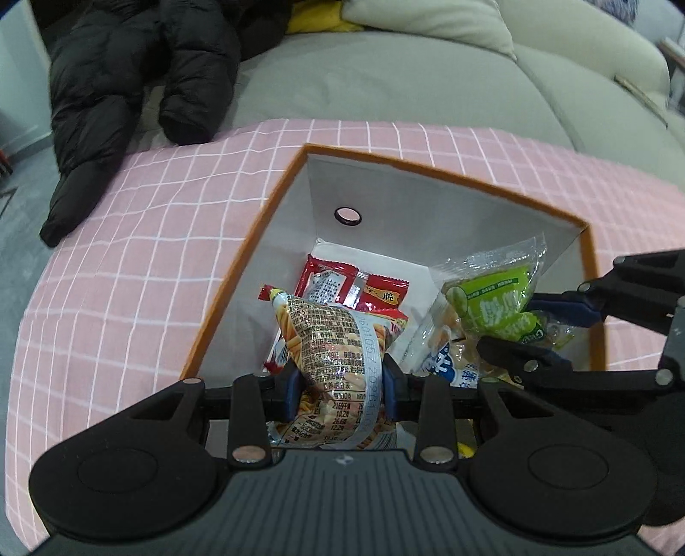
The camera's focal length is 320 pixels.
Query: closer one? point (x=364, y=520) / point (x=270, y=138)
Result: Point (x=364, y=520)
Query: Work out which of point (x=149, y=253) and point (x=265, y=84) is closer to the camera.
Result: Point (x=149, y=253)
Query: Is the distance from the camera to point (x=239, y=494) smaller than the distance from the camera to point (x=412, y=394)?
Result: Yes
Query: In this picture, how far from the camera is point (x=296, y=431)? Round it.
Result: 4 in
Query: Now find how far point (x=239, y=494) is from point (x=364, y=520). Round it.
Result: 1 in
